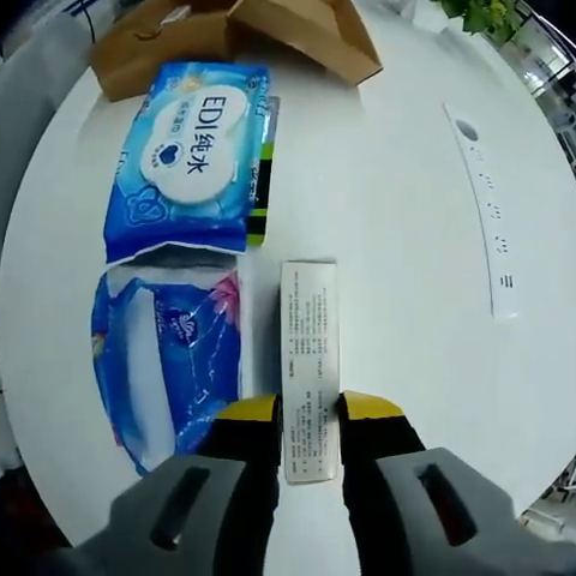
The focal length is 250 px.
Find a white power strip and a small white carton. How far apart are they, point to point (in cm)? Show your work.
White power strip: at (498, 246), depth ≈ 22.6 cm
Small white carton: at (310, 282), depth ≈ 11.8 cm
Gap in the image plane ≈ 21.8 cm
Depth gap = 22.6 − 11.8 = 10.8 cm
Straight-line distance = √(gap in the image plane² + depth gap²) = √(21.8² + 10.8²) = 24.3 cm
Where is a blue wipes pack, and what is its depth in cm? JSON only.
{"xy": [186, 171], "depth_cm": 13.9}
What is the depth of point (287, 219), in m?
0.184
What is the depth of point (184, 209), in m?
0.137
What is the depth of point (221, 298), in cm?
12.8
